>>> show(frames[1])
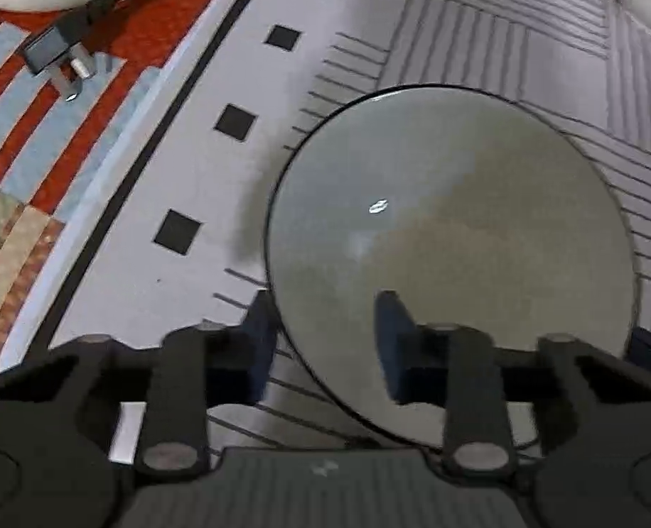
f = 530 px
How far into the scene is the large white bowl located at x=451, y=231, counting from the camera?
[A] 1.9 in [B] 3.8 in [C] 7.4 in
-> C
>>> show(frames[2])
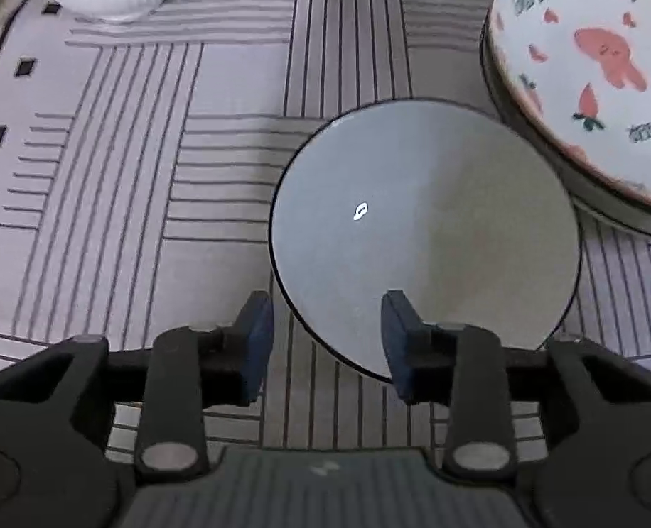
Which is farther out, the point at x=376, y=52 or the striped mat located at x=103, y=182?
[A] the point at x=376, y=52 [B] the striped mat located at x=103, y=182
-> A
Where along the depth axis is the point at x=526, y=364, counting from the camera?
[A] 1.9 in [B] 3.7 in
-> B
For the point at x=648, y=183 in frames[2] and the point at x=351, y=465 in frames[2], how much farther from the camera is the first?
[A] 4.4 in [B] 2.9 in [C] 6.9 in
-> C
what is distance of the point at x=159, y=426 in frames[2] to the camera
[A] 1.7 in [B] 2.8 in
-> B
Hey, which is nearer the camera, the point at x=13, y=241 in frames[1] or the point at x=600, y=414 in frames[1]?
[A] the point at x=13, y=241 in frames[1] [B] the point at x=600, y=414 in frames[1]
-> B
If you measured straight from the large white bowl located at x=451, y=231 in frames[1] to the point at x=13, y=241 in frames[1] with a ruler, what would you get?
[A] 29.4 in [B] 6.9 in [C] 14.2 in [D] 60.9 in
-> B
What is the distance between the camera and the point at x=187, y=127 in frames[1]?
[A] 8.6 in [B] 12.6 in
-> A
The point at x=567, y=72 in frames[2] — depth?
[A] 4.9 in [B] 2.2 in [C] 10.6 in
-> C
